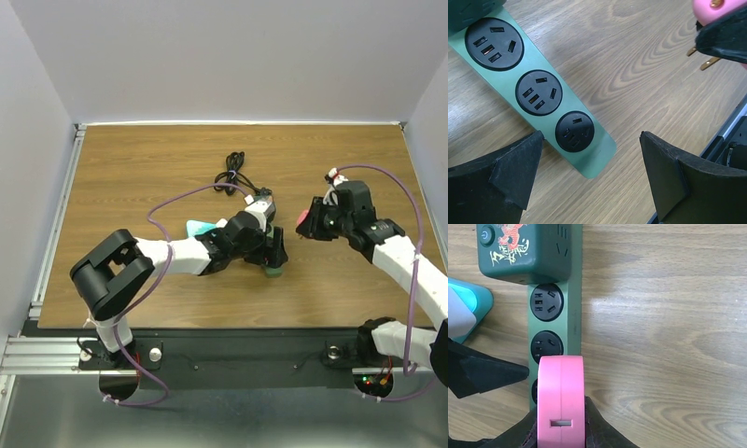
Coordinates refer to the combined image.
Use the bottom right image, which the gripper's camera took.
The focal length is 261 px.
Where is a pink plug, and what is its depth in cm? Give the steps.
Pixel: (561, 407)
Edge pixels: (537, 439), (585, 439)
Size in pixels = 585 - 537 = 48 px
True size: about 1.7 cm
Depth = focal length * true size / size in pixels = 261 * 1.7 / 48 = 9.2 cm
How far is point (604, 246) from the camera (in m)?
0.243
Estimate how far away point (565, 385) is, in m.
0.097
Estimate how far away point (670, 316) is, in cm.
22.5
